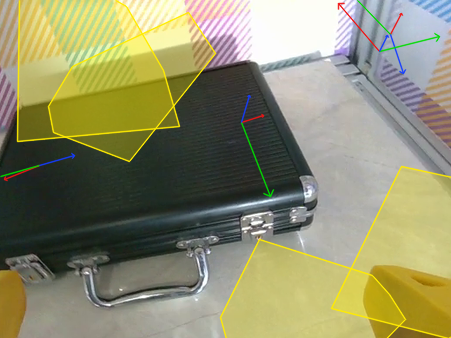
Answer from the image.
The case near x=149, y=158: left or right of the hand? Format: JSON {"answer": "left"}
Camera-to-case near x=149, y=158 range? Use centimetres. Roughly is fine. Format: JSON {"answer_cm": 31}
